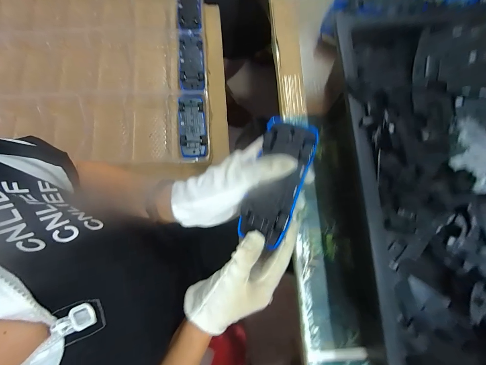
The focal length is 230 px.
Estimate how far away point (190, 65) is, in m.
0.50
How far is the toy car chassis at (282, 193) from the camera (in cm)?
24.0
